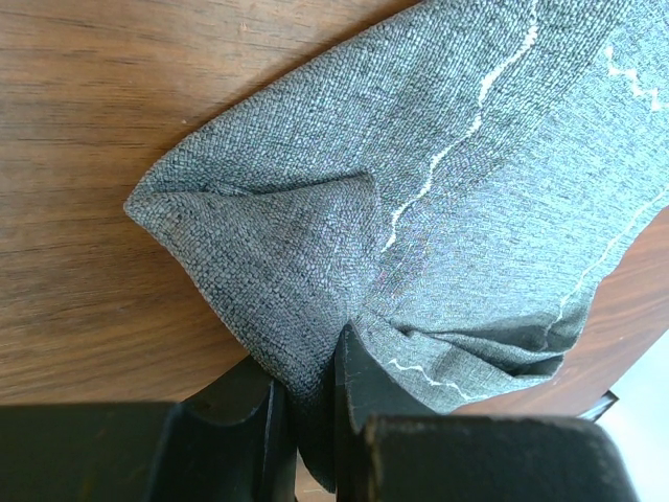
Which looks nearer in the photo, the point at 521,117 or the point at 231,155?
the point at 231,155

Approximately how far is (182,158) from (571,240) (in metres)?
0.20

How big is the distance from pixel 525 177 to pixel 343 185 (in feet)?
0.29

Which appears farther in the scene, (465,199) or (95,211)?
(465,199)

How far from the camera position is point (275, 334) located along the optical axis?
0.320 feet

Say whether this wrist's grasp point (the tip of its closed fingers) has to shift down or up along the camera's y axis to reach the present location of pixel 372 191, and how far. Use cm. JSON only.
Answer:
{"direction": "up", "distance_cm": 4.3}

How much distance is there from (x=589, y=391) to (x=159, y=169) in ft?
2.00

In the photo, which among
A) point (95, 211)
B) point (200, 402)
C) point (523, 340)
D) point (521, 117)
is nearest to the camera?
point (200, 402)

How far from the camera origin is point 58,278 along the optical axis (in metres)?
0.10

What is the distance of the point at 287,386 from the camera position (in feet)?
0.32

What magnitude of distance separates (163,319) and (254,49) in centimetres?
8.4

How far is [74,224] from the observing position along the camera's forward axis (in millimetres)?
97

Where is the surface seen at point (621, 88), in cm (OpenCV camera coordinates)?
(11.0, -6.5, 15.8)

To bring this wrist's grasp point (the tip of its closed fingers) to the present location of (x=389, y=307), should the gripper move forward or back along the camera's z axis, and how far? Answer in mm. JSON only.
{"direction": "forward", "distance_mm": 26}

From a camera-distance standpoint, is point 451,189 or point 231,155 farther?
point 451,189

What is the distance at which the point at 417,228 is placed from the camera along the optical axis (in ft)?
0.49

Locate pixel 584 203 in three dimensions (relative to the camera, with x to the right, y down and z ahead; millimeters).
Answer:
(119, -25, 197)

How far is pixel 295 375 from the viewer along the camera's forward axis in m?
0.10

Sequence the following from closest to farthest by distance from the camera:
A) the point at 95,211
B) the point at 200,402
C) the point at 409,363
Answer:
the point at 200,402
the point at 95,211
the point at 409,363

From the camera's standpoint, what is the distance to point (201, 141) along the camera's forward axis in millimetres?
95

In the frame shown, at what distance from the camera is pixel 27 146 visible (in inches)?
3.25

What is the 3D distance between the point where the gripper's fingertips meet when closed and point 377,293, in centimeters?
2.9

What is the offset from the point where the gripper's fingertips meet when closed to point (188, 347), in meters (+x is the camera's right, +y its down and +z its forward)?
(-0.045, 0.008, -0.007)

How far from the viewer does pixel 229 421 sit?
62 mm

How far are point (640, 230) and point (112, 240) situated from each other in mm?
281

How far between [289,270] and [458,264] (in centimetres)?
10.0

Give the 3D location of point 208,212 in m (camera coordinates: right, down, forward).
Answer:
(-0.032, -0.010, 0.097)
